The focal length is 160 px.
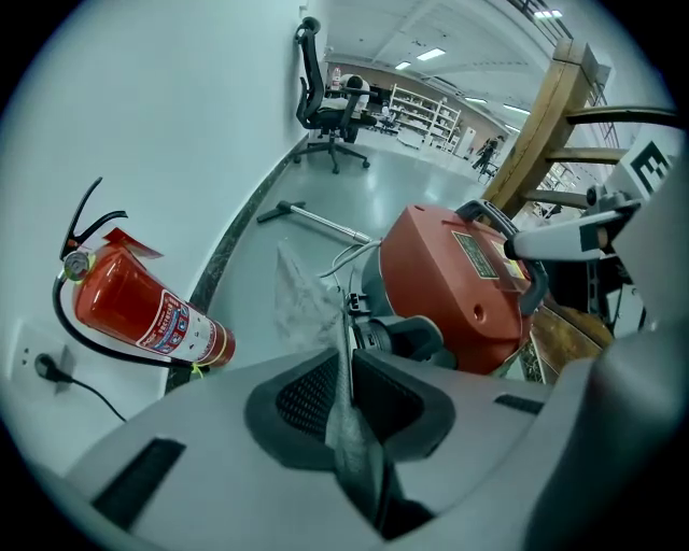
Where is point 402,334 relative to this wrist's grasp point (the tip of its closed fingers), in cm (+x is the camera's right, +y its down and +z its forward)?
(3.6, -0.6, 0.7)

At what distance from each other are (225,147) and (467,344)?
804 millimetres

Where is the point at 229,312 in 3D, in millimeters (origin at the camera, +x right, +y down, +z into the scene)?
(-387, 133, 474)

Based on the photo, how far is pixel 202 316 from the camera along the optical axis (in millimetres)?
301

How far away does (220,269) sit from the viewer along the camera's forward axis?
20.71 inches

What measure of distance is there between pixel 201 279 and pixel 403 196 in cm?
133.8

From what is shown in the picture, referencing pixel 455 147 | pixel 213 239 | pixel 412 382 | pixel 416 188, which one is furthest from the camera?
pixel 455 147

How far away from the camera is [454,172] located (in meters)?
2.283

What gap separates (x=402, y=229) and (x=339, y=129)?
156.4 cm

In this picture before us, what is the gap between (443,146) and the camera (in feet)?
13.727

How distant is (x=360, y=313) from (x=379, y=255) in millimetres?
76

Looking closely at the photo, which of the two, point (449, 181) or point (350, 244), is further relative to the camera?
point (449, 181)

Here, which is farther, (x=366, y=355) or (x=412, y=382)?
(x=366, y=355)

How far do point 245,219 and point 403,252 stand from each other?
780 millimetres

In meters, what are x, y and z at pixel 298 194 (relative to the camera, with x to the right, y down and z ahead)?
(-0.286, -0.496, 0.937)

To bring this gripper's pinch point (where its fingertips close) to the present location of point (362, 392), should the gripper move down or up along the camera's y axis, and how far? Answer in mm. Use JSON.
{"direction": "down", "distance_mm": 23}

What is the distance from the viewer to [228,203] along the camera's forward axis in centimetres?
54.2

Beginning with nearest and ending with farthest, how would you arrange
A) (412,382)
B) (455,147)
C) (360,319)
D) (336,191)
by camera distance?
(412,382) → (360,319) → (336,191) → (455,147)

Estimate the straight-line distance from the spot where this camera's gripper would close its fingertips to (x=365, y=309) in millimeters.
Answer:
94

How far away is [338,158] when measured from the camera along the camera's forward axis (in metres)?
1.426

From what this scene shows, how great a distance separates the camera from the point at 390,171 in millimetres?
1454

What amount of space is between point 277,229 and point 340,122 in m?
0.935

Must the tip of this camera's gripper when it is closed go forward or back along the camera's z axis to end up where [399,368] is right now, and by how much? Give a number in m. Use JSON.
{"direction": "back", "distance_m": 0.038}

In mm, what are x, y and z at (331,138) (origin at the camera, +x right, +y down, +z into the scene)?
(-118, -1191, 1183)

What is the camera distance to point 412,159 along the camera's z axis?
203.0cm

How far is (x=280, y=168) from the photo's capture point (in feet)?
3.388

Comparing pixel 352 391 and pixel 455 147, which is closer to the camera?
pixel 352 391
